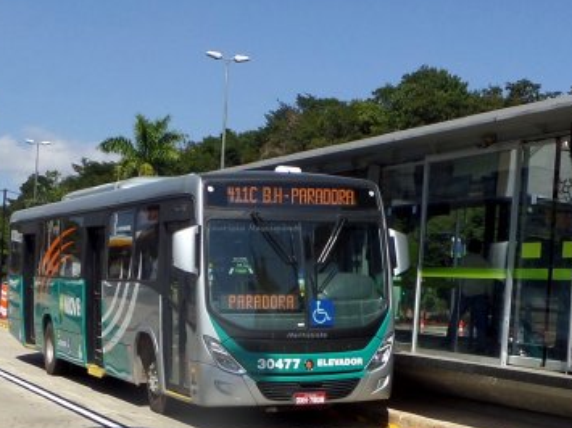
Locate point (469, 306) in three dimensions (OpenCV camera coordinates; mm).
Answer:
(2213, 1119, 12180)

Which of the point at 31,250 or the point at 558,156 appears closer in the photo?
the point at 558,156

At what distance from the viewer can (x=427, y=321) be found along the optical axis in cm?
1295

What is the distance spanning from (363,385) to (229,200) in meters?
2.67

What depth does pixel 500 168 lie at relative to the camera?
11860 millimetres

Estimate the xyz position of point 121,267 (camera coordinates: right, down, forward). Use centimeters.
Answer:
(-234, 77, 1415)

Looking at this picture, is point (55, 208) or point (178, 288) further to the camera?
point (55, 208)

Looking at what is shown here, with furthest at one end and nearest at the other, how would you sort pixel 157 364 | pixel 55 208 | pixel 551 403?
1. pixel 55 208
2. pixel 157 364
3. pixel 551 403

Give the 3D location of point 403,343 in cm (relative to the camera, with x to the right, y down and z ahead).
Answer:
(157, 173, 1342)

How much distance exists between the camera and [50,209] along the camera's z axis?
18072 mm

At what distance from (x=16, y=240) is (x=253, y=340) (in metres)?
10.5

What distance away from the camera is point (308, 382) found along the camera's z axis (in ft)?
37.4

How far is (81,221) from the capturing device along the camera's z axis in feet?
53.3

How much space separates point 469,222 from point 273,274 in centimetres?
253

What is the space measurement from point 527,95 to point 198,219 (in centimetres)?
5436

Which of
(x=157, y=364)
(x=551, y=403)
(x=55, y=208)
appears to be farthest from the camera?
(x=55, y=208)

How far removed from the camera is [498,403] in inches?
474

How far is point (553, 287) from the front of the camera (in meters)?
11.1

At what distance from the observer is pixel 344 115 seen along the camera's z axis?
2407 inches

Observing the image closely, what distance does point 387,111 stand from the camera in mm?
59447

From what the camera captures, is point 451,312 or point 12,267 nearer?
point 451,312

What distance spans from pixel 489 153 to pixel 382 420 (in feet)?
12.1

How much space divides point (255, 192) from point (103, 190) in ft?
19.4
